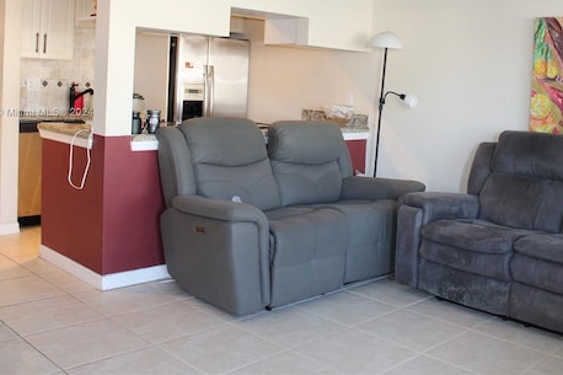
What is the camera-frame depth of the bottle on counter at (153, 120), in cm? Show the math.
Edges: (153, 109), (152, 134)
True size across the view ~ 15.7 cm
Size in pixels = sqrt((153 - 152)**2 + (134 - 109)**2) = 25 px
Focal length ~ 650 px
Distance from the camera = focal length * true size / size in pixels = 650 * 15.7 / 25 = 408.2 cm
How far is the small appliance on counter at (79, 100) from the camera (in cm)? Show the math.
Edges: (77, 83), (77, 114)
True size across the view ~ 28.5 cm
Size in pixels = 114 - 83 = 31 px
Distance from the camera = focal length * true size / size in pixels = 650 * 28.5 / 31 = 597.6 cm
